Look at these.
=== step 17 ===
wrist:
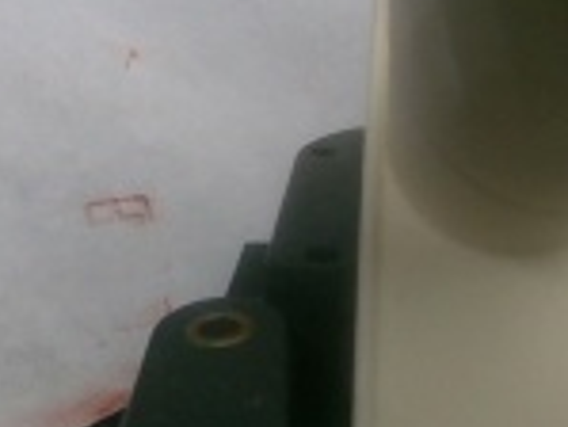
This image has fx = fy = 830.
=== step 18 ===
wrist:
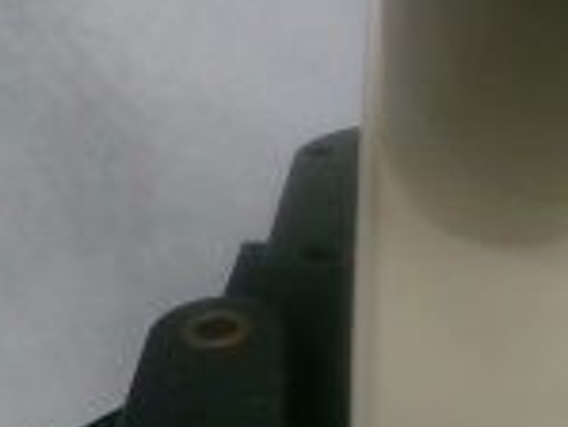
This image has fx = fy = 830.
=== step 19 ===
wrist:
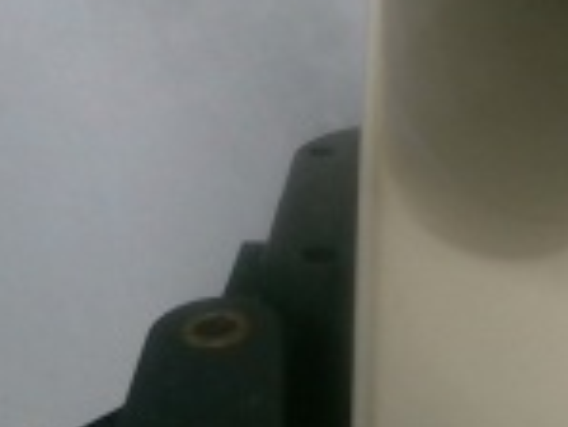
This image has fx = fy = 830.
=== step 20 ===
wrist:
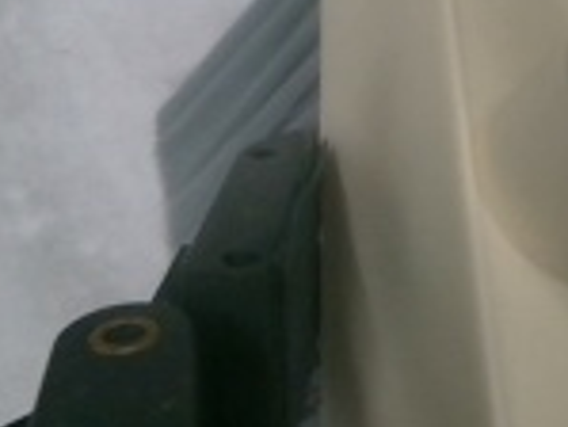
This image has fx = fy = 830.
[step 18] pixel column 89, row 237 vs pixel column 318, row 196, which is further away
pixel column 89, row 237
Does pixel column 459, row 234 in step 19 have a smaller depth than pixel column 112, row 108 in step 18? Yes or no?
Yes
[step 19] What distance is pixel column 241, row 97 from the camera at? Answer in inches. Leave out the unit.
7.4
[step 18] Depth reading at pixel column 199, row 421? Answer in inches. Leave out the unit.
2.5
